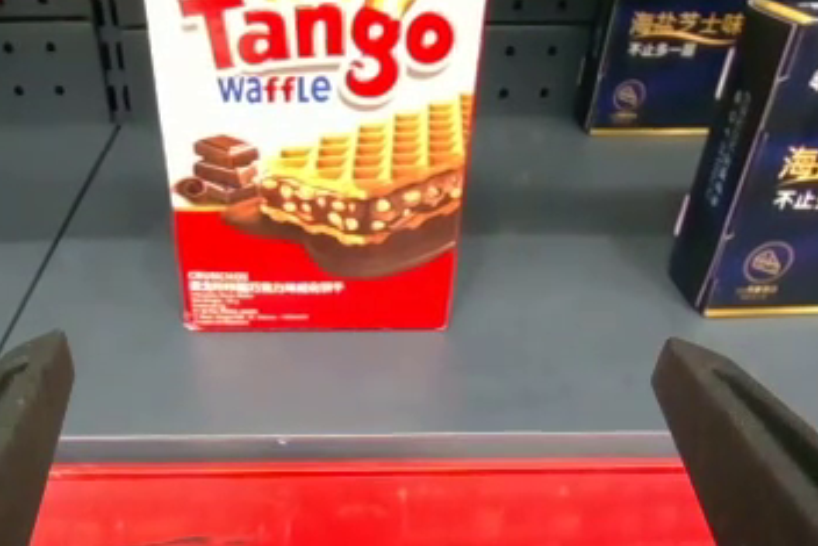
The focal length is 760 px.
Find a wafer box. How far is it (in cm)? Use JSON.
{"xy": [319, 138], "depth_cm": 23.4}
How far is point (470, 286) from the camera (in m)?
0.30
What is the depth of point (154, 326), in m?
0.28
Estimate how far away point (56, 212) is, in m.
0.36
